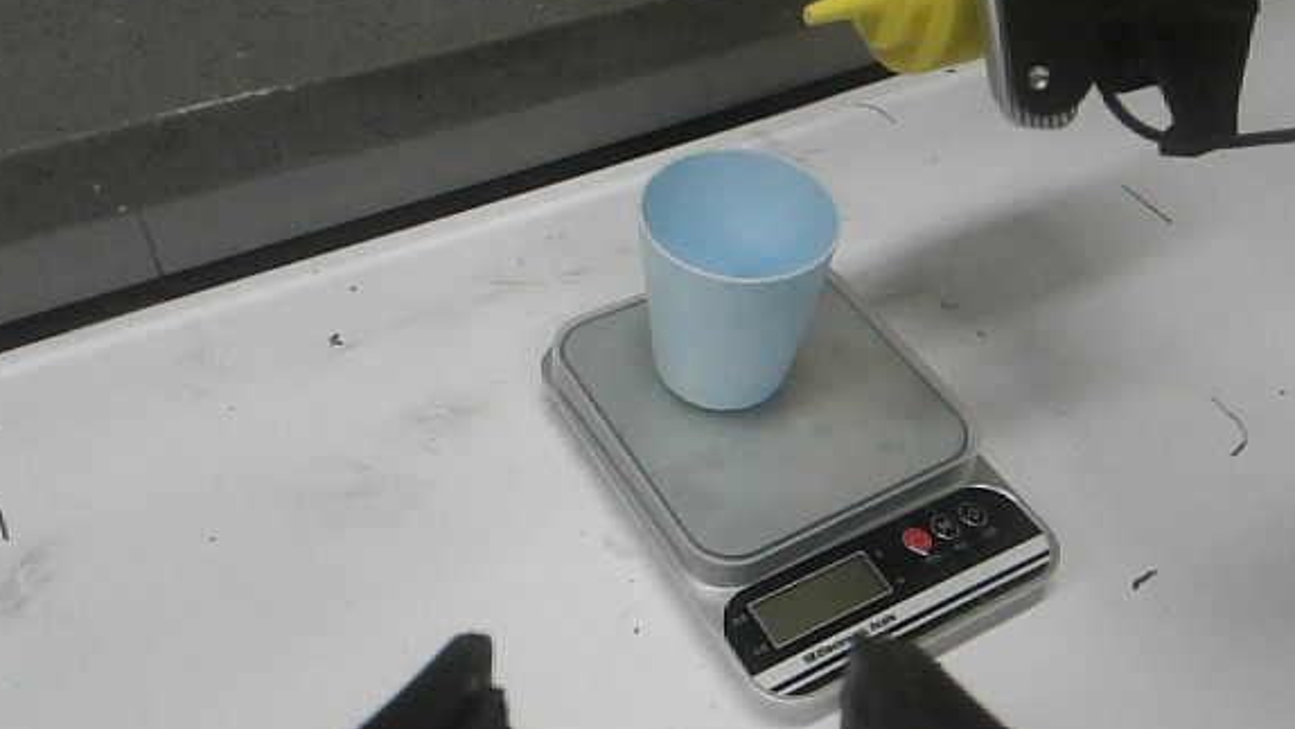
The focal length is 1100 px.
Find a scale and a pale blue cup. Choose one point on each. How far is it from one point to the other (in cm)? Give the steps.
Scale: pixel (835, 511), depth ~ 42.8 cm
Pale blue cup: pixel (741, 226), depth ~ 44.0 cm
Offset in the image plane ~ 11.8 cm
Depth offset = 44.0 - 42.8 = 1.2 cm
Distance = sqrt(offset in the image plane**2 + depth offset**2) = sqrt(11.8**2 + 1.2**2) = 11.9 cm
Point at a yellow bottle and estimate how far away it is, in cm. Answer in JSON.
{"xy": [917, 14], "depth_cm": 37.6}
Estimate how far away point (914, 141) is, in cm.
65.5
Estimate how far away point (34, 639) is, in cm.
41.1
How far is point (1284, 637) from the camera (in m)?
0.447
